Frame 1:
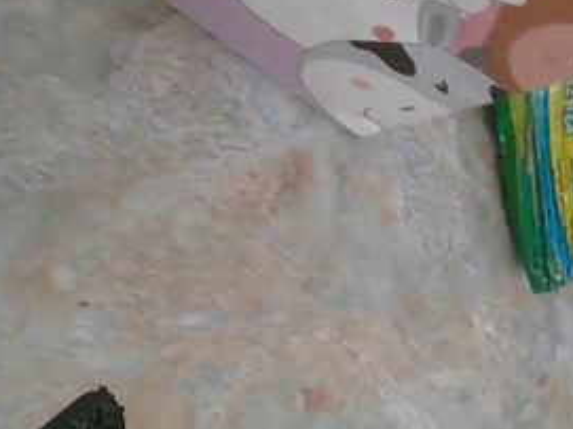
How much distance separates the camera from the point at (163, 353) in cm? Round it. approx. 21 cm
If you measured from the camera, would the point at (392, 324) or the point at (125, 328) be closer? the point at (125, 328)
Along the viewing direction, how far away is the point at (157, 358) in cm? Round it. approx. 21 cm
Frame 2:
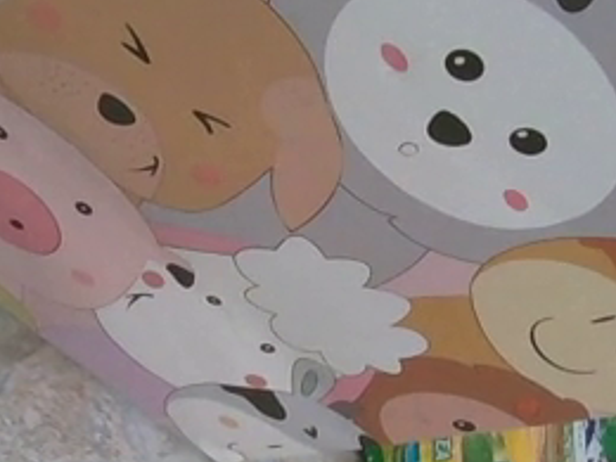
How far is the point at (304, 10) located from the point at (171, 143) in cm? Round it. approx. 4 cm
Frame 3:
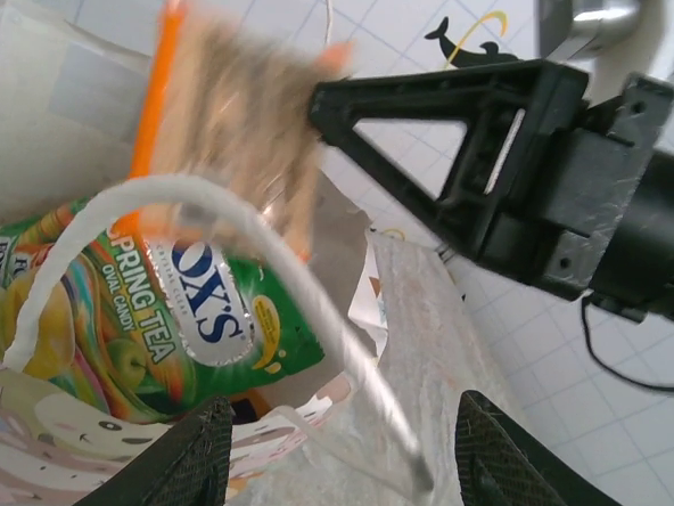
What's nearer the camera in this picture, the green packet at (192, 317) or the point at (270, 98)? the point at (270, 98)
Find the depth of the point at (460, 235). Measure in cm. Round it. approx. 15 cm
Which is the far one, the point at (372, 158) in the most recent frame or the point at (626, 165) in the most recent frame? the point at (372, 158) in the most recent frame
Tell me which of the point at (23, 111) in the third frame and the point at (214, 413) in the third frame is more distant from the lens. the point at (23, 111) in the third frame
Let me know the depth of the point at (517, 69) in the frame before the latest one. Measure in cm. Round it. approx. 13 cm
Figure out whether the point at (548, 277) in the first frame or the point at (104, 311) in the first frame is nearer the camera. the point at (104, 311) in the first frame
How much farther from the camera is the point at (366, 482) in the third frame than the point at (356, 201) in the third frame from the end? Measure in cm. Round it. 23 cm
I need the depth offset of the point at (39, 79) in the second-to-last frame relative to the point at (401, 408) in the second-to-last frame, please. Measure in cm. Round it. approx. -4 cm
